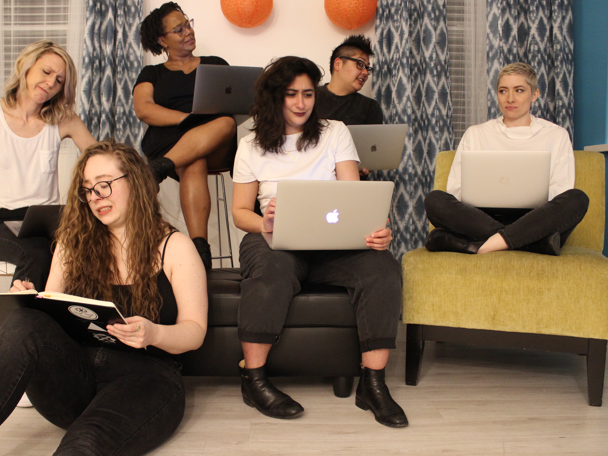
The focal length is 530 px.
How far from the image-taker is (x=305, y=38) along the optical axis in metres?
3.24

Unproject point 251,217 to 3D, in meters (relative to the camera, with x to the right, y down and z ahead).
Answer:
(-0.18, -0.04, 1.80)

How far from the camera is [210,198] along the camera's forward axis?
286 cm

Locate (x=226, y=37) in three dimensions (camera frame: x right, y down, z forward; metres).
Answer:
(-0.46, -1.15, 3.21)

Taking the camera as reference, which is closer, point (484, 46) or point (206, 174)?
point (206, 174)

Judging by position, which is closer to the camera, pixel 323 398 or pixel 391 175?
pixel 323 398

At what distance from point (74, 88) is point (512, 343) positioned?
1829mm

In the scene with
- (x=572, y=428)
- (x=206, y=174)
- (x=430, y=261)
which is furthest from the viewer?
(x=206, y=174)

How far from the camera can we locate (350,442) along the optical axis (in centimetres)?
140

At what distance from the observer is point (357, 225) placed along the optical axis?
1553 mm

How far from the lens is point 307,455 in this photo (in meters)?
1.33

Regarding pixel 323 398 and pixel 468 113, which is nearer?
pixel 323 398

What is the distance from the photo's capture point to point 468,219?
1.89m

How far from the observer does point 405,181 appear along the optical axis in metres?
3.15

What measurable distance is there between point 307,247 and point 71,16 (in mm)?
2370

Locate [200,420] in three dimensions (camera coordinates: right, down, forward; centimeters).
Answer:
(-30, 55, 153)

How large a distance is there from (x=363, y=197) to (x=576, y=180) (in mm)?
1162

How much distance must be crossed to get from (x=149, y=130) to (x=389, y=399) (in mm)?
1742

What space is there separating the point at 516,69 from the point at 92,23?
7.34ft

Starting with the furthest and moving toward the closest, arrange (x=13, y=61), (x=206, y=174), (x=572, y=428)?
(x=13, y=61) > (x=206, y=174) > (x=572, y=428)

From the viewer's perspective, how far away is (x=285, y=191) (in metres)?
1.45

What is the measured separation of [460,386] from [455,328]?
216 mm

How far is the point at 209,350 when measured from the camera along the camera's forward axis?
1.66 m
